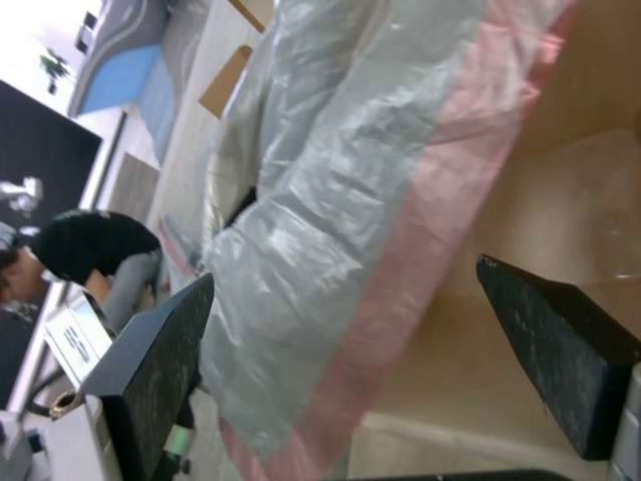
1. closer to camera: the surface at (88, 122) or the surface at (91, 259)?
the surface at (91, 259)
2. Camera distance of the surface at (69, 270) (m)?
1.47 m
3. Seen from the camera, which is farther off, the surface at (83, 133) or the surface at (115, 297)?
the surface at (83, 133)
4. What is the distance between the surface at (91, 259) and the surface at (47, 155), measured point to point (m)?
3.87 m
